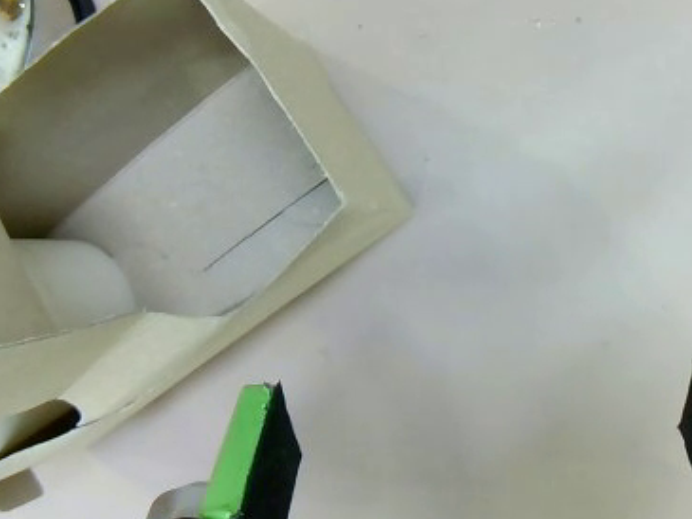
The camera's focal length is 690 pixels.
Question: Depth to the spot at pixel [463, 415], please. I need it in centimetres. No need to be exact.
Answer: 24 centimetres.

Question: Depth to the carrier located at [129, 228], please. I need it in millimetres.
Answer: 278 millimetres.

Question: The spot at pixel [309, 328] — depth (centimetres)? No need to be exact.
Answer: 25 centimetres.

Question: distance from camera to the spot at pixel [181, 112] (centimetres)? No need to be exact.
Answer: 26 centimetres.

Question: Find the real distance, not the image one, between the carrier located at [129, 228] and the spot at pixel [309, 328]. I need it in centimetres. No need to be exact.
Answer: 9 centimetres.

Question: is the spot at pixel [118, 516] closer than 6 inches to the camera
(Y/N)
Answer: N.

